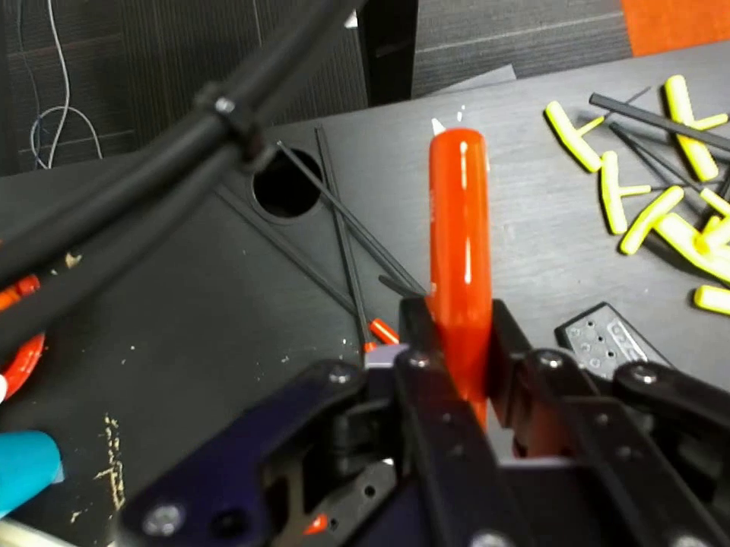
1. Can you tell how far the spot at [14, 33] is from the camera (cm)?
Depth: 141.8 centimeters.
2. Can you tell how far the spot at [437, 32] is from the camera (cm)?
Depth: 135.6 centimeters.
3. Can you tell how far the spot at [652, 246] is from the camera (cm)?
Depth: 55.4 centimeters.
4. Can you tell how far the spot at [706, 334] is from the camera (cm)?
Depth: 54.6 centimeters.
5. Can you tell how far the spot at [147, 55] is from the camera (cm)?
Depth: 140.6 centimeters.
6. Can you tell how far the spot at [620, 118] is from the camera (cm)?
Depth: 56.2 centimeters.
